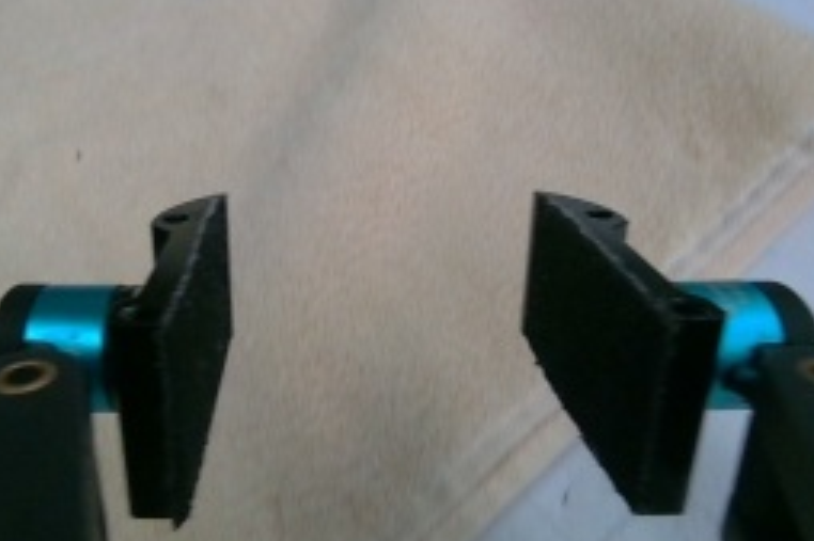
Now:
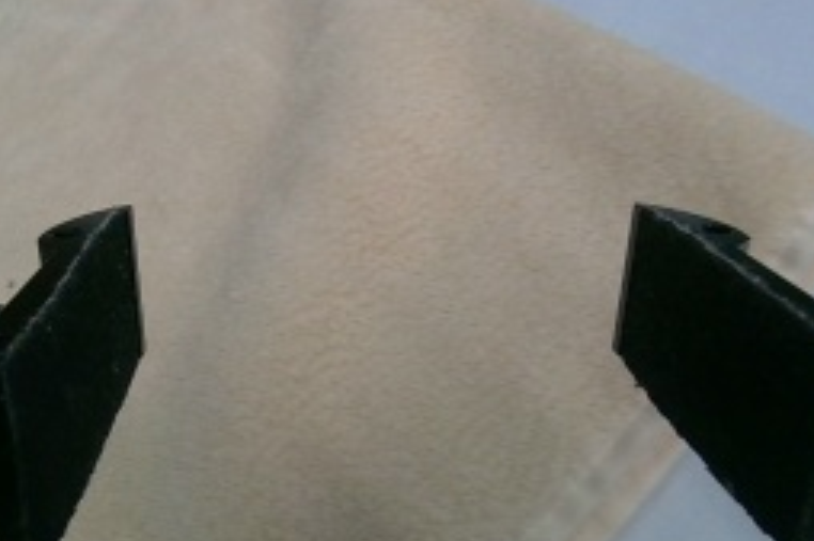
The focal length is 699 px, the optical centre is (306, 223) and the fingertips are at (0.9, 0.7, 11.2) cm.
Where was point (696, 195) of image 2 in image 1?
[724, 93]
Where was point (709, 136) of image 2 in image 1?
[739, 41]
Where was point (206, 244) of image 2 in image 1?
[263, 124]
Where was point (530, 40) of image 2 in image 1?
out of view
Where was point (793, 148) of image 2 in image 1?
out of view
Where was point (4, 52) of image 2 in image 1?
out of view
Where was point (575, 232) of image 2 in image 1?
[608, 125]
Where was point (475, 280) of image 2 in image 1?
[516, 163]
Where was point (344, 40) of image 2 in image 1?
out of view
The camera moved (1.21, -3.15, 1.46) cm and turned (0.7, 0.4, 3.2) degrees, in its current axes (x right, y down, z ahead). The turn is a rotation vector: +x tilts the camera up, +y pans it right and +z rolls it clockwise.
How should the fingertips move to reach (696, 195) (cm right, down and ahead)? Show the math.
In image 1: (724, 93)
Lens distortion: small
Corrected for the turn = (724, 93) rotated by (-0.7, -0.4, -3.2) degrees = (709, 80)
Disparity in y = 80 - 195 = -115 px
Pixels from centre = 80 - 223 = -143 px
Depth = (focal length × move down - pixels from centre × move ahead) / disparity = (699 × (-3.15) - (-143) × 1.46) / (-115) = (-2201.85 - (-208.78)) / (-115) = -1993.07 / (-115) = 17.3 cm
Right of the camera = (x - centre x) × depth / focal length = (696 - 306) × 17.3 / 699 = 9.7 cm
Down from the camera = (y - centre y) × depth / focal length = (195 - 223) × 17.3 / 699 = -0.7 cm
Offset = (right, down, depth) - fingertips = (9.7, -0.7, 17.3) - (0.9, 0.7, 11.2) = (8.8, -1.4, 6.1) cm
Between the fingers? no
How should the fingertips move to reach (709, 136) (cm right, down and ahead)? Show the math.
In image 1: (739, 41)
Lens distortion: small
Corrected for the turn = (739, 41) rotated by (-0.7, -0.4, -3.2) degrees = (720, 27)
Disparity in y = 27 - 136 = -109 px
Pixels from centre = 27 - 223 = -196 px
Depth = (focal length × move down - pixels from centre × move ahead) / disparity = (699 × (-3.15) - (-196) × 1.46) / (-109) = (-2201.85 - (-286.16)) / (-109) = -1915.69 / (-109) = 17.6 cm
Right of the camera = (x - centre x) × depth / focal length = (709 - 306) × 17.6 / 699 = 10.1 cm
Down from the camera = (y - centre y) × depth / focal length = (136 - 223) × 17.6 / 699 = -2.2 cm
Offset = (right, down, depth) - fingertips = (10.1, -2.2, 17.6) - (0.9, 0.7, 11.2) = (9.2, -2.9, 6.4) cm
Between the fingers? no
